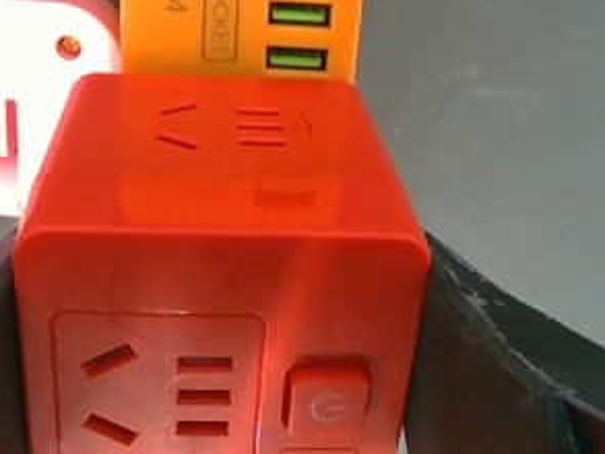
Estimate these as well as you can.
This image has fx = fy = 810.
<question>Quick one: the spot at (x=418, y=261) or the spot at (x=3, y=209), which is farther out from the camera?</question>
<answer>The spot at (x=3, y=209).</answer>
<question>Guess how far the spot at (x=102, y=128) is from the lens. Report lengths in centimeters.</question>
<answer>13.5cm.</answer>
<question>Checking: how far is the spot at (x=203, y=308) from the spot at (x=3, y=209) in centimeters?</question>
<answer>10.1cm.</answer>
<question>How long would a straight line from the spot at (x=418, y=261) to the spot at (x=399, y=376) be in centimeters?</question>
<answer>1.9cm.</answer>
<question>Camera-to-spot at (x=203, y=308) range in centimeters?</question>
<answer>11.7cm.</answer>
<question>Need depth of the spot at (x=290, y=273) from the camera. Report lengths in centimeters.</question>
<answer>11.6cm.</answer>
